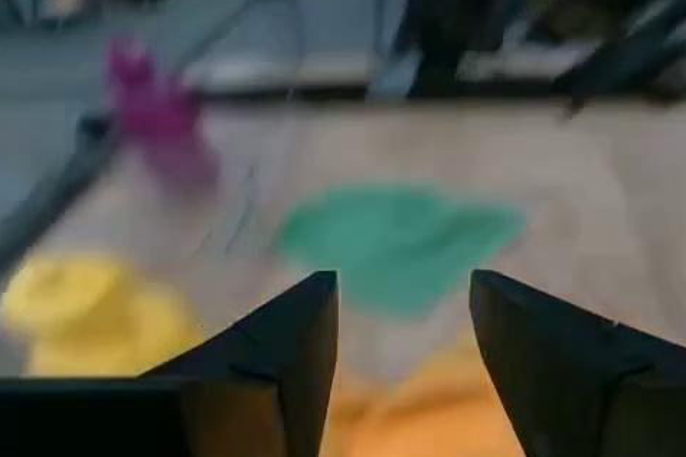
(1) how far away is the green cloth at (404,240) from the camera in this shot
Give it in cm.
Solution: About 44.2 centimetres from the camera.
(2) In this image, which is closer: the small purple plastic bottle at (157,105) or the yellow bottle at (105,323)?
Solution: The yellow bottle, it seems.
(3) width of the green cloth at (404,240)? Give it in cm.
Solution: Looks like 19.2 centimetres.
